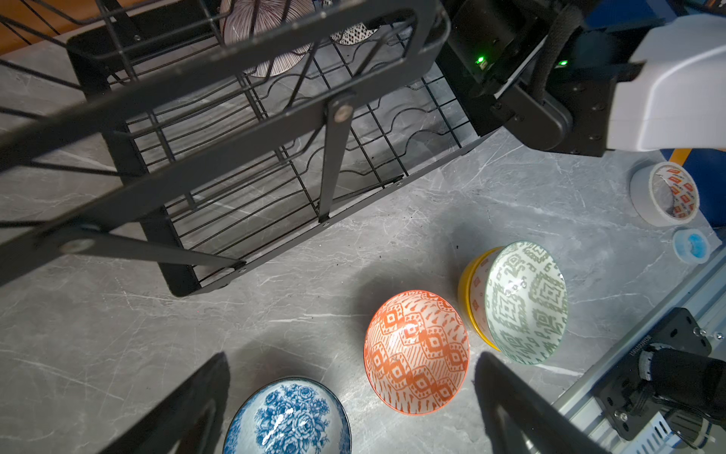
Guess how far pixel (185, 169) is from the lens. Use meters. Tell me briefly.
Roughly 0.083 m.
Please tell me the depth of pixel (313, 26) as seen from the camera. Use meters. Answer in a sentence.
The depth is 0.064 m.
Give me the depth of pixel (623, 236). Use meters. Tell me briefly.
Somewhere near 0.392 m.
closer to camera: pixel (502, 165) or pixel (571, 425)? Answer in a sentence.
Pixel (571, 425) is the nearer one.
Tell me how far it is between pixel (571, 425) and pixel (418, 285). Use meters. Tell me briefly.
~0.277 m
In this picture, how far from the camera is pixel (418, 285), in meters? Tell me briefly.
Maybe 0.337 m.
